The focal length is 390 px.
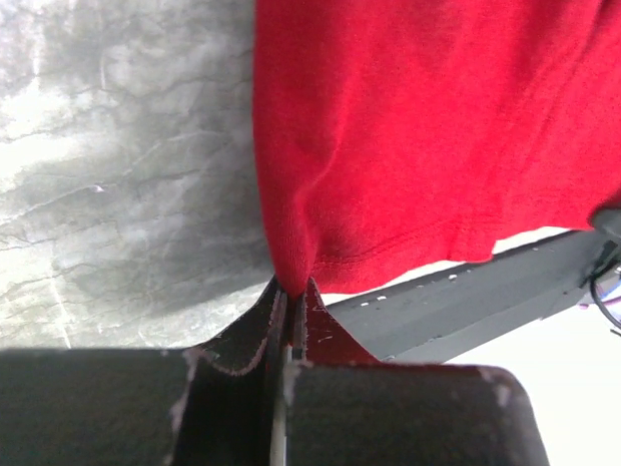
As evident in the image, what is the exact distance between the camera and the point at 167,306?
137 mm

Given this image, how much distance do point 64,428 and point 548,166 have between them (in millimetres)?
205

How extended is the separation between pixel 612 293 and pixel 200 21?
491mm

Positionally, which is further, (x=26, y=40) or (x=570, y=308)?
(x=570, y=308)

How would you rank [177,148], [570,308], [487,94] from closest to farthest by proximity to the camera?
[177,148] < [487,94] < [570,308]

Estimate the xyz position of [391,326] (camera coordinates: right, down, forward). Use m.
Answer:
(0.047, 0.055, 0.228)

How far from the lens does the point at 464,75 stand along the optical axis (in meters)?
0.13

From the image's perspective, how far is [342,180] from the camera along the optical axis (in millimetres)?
129

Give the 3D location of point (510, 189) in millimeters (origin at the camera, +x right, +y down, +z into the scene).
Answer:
(90, -19, 174)

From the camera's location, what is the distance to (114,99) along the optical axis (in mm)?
88

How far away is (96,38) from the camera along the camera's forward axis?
0.259 feet

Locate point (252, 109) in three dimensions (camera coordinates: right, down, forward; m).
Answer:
(-0.015, -0.032, 0.103)

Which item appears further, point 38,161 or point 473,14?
point 473,14

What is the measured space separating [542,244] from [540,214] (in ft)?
0.23

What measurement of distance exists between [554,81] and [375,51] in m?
0.08

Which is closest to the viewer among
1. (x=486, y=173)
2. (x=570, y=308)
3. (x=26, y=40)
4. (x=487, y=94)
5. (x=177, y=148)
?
(x=26, y=40)

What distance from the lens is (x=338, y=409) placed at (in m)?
0.03

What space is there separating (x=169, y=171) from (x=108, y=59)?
3.1 cm

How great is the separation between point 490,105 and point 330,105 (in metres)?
0.07

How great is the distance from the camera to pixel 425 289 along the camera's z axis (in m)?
0.22

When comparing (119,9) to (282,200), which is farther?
(282,200)

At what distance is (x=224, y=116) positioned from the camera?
4.02 inches

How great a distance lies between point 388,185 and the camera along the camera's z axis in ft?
0.46
